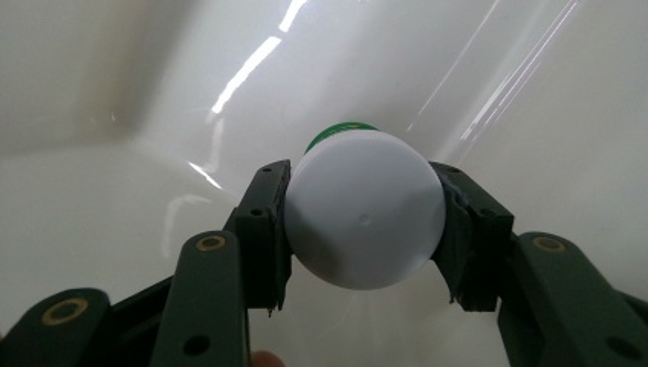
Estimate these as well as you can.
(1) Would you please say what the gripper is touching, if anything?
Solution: It is holding an object with a round, smooth white end.
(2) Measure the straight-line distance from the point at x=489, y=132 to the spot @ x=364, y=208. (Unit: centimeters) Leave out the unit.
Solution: 9.4
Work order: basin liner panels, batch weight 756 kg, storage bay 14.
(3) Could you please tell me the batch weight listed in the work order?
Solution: 756 kg
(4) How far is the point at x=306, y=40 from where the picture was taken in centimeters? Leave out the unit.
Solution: 14.2
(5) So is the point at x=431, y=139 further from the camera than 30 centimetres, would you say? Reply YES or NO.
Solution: NO.
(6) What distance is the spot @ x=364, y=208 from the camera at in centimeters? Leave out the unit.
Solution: 8.8
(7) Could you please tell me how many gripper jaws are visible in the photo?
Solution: There are two gripper jaws visible.
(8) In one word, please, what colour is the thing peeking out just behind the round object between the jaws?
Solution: Green
